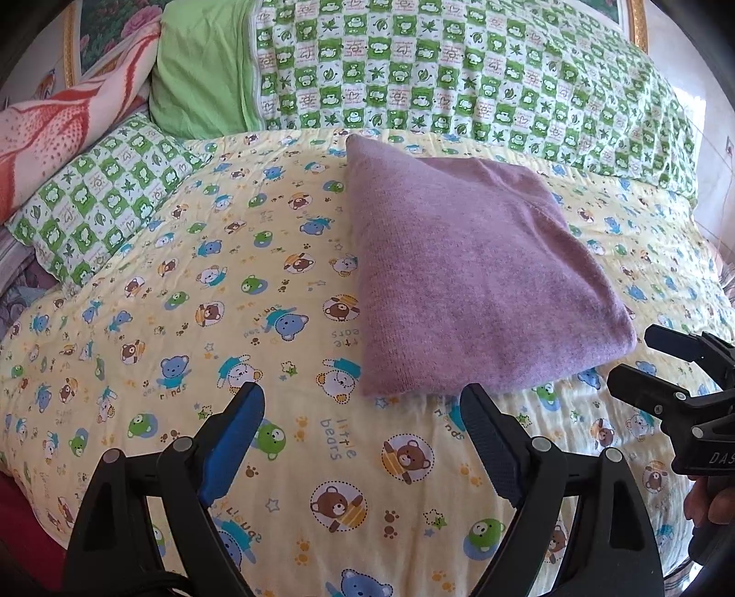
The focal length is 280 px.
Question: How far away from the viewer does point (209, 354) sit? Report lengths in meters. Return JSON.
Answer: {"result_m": 0.208}

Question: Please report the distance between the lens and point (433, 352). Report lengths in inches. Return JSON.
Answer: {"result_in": 6.5}

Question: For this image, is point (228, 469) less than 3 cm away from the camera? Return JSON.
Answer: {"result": false}

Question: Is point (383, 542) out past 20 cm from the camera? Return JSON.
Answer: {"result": false}

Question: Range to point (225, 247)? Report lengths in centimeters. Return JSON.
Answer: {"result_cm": 30.2}

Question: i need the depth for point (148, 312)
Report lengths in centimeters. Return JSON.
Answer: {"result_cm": 23.7}

